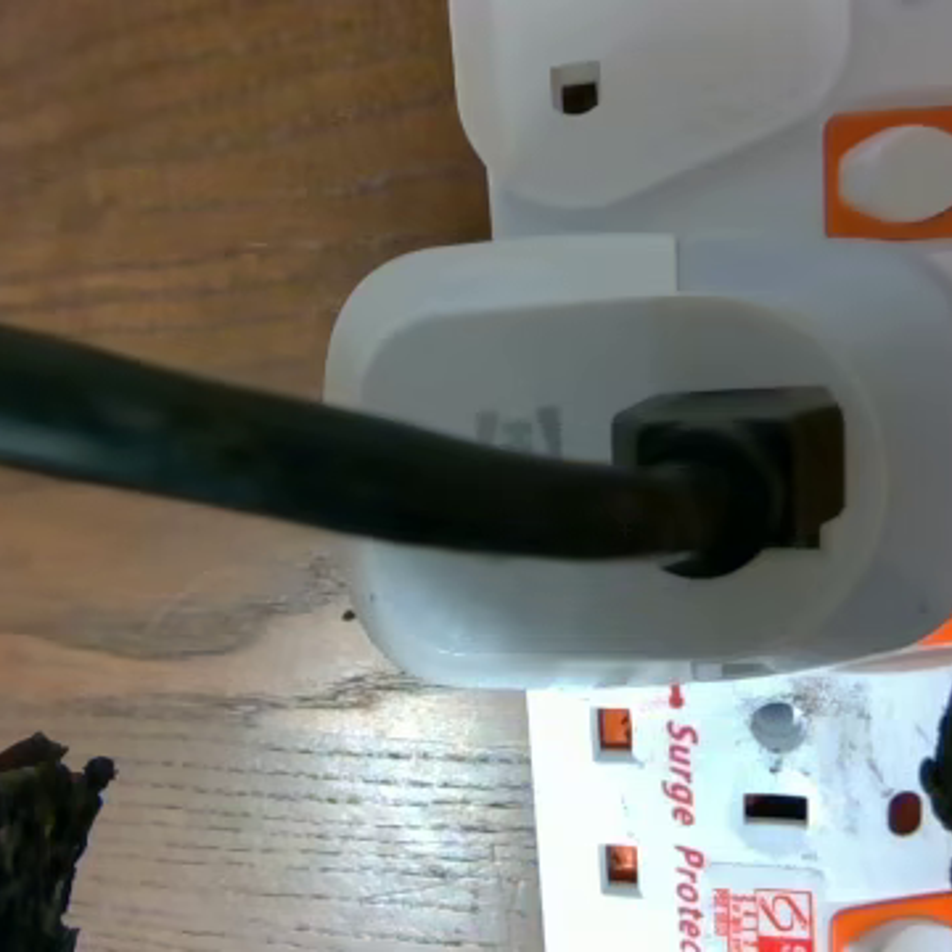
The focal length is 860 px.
<question>Estimate how far the small elongated white power strip sits to the left or right of the gripper tips. A rough figure will do. Say it as you would aloud.</question>
<answer>four centimetres right</answer>
<question>Need the vertical delta between the gripper's pointing axis and the small elongated white power strip in end-effector coordinates. A rough figure will do. Say it as you would aloud.</question>
<answer>seven centimetres up</answer>
